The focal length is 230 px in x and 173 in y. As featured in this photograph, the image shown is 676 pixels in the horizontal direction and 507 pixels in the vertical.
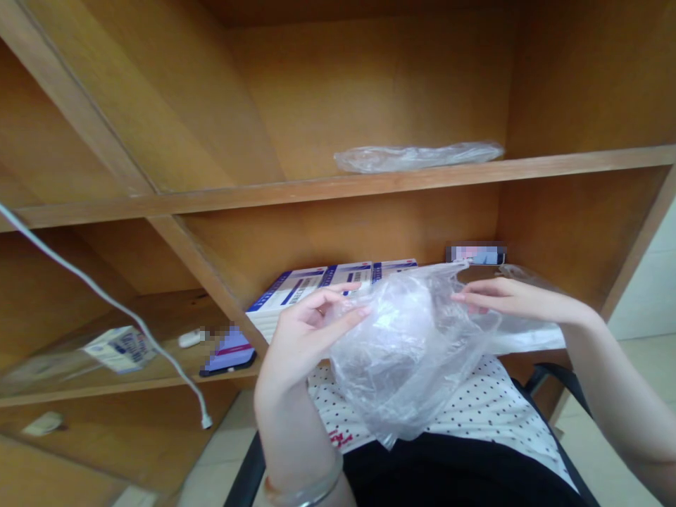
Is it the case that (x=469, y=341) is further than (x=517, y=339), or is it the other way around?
(x=517, y=339)

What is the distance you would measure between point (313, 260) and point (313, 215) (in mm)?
156

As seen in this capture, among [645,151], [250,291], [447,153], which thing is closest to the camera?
[645,151]

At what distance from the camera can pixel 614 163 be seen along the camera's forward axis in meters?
0.168

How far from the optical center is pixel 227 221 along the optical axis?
34.6cm

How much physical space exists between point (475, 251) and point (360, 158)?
469 mm

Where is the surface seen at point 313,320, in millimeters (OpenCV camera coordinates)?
(-23, 93, 253)

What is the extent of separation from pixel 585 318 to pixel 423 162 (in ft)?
0.943

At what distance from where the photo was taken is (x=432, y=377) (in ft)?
0.770

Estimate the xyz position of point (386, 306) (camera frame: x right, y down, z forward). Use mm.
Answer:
(51, 74, 235)

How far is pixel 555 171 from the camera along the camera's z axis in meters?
0.185

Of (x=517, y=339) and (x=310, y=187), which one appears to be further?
(x=517, y=339)

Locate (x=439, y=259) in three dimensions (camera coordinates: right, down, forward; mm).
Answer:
(302, 23, 637)

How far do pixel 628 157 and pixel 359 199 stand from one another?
1.625ft

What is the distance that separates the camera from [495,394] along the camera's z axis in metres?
0.349

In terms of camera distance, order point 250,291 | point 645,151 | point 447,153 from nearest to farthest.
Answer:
point 645,151 < point 447,153 < point 250,291

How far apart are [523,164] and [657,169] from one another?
0.167 meters

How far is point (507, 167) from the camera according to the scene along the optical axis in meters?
0.191

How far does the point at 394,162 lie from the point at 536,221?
354 millimetres

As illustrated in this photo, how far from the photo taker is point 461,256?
0.595m

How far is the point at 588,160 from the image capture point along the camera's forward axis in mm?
173

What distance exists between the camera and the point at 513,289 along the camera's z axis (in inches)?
8.35

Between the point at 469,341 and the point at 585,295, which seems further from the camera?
the point at 585,295
